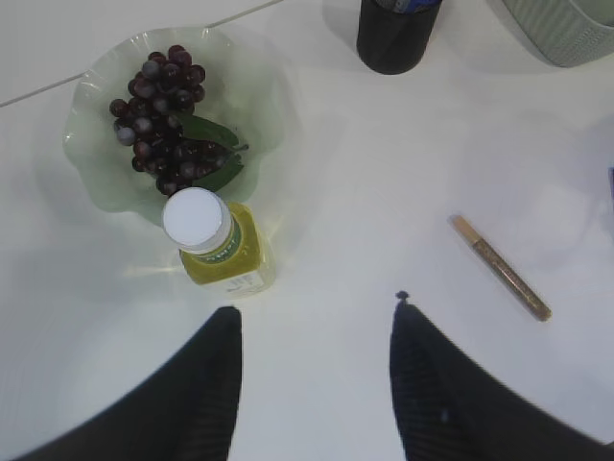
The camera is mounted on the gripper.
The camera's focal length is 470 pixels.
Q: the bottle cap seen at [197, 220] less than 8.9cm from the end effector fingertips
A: no
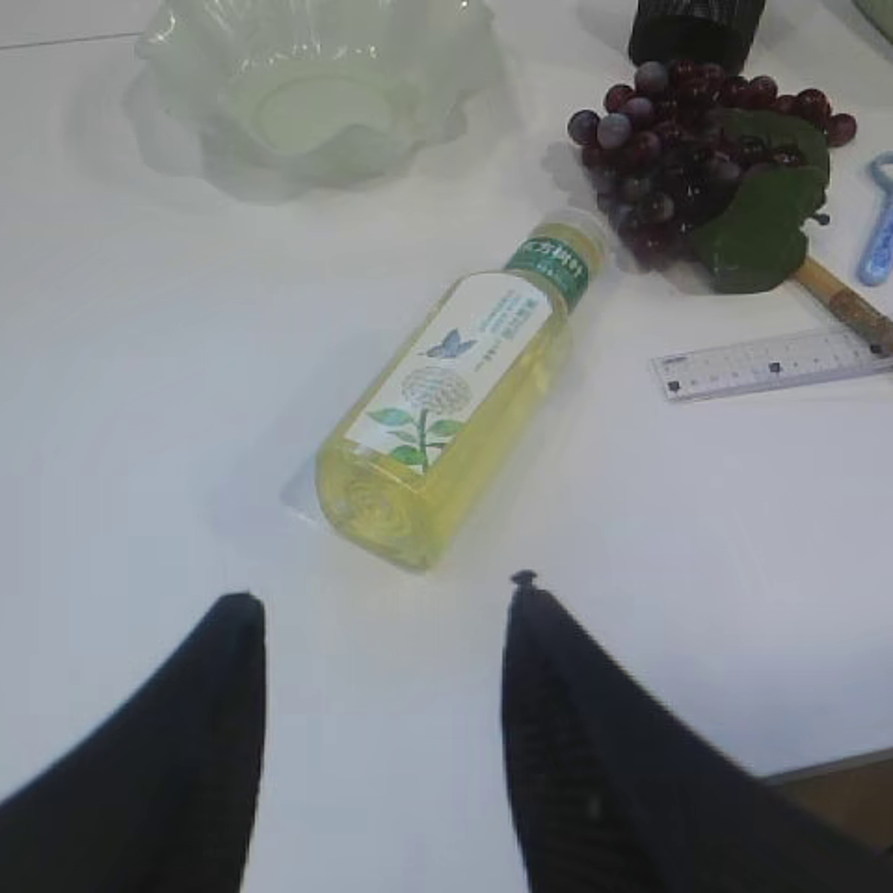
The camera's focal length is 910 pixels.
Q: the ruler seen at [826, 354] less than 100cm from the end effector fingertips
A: yes
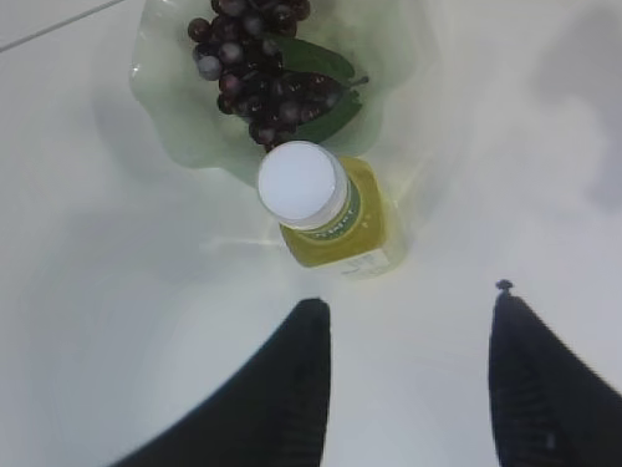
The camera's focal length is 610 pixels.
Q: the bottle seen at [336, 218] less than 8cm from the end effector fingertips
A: no
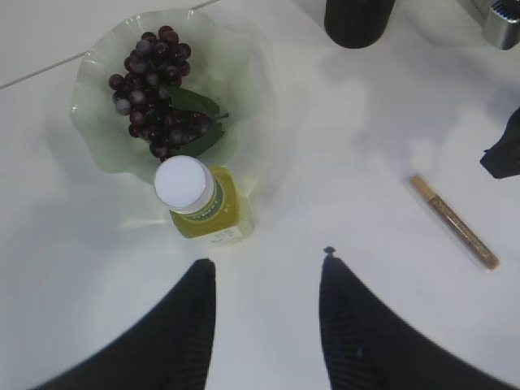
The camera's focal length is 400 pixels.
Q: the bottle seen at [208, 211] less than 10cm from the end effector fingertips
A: no
